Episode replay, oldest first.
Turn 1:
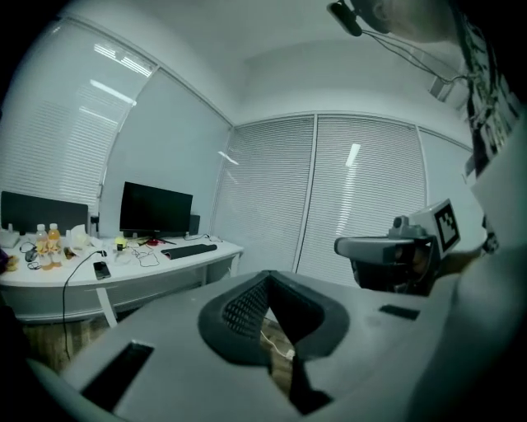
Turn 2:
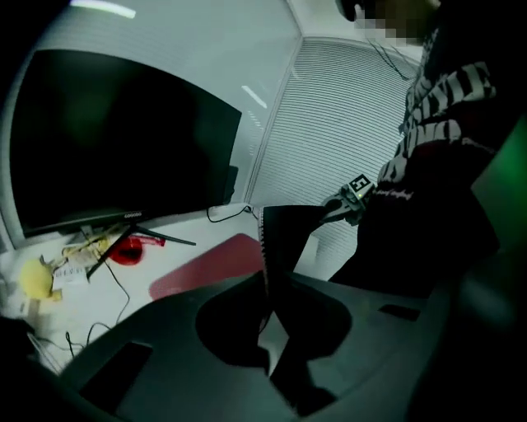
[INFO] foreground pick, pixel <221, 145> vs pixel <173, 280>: pixel <173, 280>
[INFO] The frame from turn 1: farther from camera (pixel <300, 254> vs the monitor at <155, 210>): pixel <300, 254>
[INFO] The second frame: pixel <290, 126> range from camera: 759 mm
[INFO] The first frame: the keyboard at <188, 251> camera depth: 927 mm
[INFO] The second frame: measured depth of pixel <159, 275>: 231 mm
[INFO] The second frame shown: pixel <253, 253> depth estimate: 442 mm
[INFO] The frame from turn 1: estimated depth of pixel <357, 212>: 1002 mm
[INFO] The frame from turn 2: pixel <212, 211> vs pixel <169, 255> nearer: pixel <169, 255>
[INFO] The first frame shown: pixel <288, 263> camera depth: 1210 mm
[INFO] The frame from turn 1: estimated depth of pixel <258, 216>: 1388 mm
